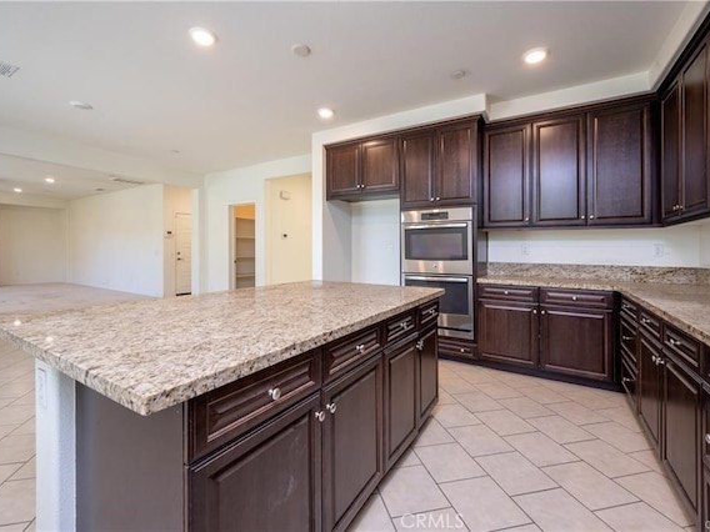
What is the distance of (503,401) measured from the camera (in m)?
2.69

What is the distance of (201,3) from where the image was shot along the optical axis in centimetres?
200

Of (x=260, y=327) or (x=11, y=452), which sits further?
(x=11, y=452)

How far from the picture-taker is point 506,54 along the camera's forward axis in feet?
8.47

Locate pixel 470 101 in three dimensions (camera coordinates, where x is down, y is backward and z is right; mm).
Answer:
(-1562, -3263, 1093)

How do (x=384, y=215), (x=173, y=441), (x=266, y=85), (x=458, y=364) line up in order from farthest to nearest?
(x=384, y=215) > (x=458, y=364) > (x=266, y=85) > (x=173, y=441)

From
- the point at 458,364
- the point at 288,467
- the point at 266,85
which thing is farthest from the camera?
the point at 458,364

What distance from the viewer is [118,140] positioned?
4.47 meters

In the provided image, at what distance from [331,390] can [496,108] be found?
3330 millimetres

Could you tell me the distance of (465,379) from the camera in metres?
3.13

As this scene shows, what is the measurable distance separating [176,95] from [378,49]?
6.59 ft

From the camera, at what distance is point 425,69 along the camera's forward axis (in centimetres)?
278

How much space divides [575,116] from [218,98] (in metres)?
3.32

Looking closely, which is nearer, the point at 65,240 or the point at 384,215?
the point at 384,215

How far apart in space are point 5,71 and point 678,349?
491 centimetres

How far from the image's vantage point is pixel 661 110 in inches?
109

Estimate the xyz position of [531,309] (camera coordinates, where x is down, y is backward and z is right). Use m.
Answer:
(0.39, -3.09, 1.58)

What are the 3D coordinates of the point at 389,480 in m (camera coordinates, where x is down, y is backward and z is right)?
(1.12, -1.78, 0.18)

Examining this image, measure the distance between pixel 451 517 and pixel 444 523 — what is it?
6 cm

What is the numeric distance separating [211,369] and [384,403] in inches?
41.0

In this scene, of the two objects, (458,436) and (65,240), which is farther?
(65,240)

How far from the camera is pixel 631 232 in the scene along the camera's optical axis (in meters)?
3.24

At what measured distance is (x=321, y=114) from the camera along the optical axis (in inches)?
144
